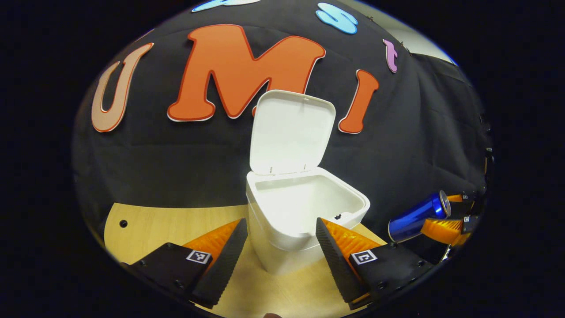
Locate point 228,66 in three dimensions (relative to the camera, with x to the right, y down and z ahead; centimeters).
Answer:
(-11.5, -23.5, 22.4)

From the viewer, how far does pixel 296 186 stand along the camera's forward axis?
1.143ft

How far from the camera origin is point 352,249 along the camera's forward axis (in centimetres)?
7.8

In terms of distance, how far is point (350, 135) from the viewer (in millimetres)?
473

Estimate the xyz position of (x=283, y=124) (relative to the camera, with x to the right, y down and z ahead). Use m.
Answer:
(0.002, -0.087, 0.273)

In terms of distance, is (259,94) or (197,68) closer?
(197,68)

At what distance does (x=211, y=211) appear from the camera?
17.01 inches

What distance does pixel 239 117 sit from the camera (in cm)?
31.9

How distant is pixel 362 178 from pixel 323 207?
40.6 cm

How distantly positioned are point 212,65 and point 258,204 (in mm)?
327

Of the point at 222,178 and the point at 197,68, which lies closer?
the point at 197,68

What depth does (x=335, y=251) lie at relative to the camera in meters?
0.079

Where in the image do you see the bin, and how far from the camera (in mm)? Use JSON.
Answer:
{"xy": [300, 221], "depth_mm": 401}

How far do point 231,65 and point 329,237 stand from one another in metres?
0.368

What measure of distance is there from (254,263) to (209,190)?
0.291 m

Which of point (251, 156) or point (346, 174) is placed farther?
point (346, 174)

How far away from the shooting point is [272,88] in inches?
11.65

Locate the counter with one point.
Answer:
(146, 225)

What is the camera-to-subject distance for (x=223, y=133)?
0.320 metres
